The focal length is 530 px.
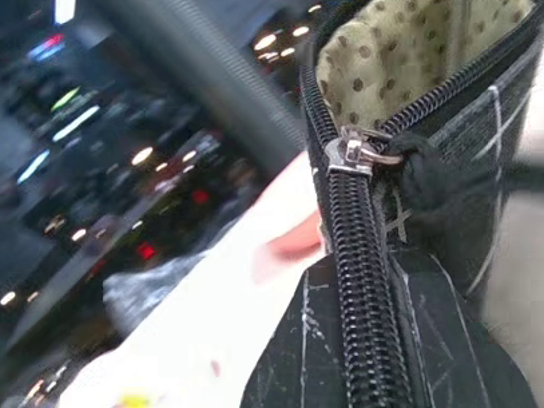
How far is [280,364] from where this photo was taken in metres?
0.066

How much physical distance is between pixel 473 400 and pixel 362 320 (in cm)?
1.6

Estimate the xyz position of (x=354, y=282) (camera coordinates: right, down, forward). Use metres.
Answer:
(0.011, 0.011, 0.071)

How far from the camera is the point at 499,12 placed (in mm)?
151

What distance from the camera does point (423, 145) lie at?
9.7cm

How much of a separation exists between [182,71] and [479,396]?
788 mm

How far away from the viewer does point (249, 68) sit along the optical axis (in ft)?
2.691

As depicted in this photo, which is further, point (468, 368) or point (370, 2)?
point (370, 2)

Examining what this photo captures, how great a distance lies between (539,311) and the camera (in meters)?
0.182

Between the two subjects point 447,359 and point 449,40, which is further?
point 449,40

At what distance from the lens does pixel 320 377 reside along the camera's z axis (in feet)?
0.206

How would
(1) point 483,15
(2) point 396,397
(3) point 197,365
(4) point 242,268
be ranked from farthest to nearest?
(4) point 242,268
(3) point 197,365
(1) point 483,15
(2) point 396,397

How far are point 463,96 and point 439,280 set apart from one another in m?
0.053

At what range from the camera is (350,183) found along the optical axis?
8.9cm

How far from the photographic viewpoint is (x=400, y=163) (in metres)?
0.096

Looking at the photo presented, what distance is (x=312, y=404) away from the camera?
6.0cm

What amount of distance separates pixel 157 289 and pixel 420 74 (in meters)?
0.733

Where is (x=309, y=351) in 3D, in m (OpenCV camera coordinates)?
(0.005, 0.019, 0.066)

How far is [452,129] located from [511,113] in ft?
0.095

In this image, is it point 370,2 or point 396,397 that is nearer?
point 396,397

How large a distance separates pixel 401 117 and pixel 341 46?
0.060m

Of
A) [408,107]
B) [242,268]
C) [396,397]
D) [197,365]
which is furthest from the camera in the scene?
[242,268]

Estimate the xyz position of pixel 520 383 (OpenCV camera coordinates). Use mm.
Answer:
(30, 21, 60)
